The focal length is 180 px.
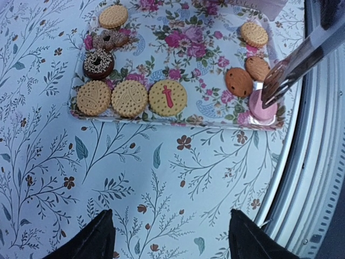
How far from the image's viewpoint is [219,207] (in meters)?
0.214

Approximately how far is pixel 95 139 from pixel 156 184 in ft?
0.322

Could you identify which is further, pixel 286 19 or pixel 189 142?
pixel 286 19

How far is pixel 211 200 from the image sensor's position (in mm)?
216

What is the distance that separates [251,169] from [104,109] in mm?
207

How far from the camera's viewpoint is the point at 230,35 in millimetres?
254

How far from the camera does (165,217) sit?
0.211 meters

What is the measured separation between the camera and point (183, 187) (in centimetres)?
21.8

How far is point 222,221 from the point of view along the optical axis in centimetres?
21.1

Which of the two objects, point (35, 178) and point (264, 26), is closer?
point (35, 178)

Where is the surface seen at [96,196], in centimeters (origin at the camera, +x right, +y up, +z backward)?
(-9.6, -9.0, -21.3)

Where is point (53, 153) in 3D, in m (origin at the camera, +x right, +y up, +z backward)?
(-0.165, -0.036, -0.220)

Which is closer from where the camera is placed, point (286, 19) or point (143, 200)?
point (143, 200)

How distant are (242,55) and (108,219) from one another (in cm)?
26.6

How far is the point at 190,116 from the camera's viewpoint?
231 mm

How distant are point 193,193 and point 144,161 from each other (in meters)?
0.073

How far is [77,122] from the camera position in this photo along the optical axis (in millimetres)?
229

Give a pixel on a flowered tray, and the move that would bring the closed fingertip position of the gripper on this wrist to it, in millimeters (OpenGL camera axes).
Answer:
[205, 48], offset (49, 165, -154)
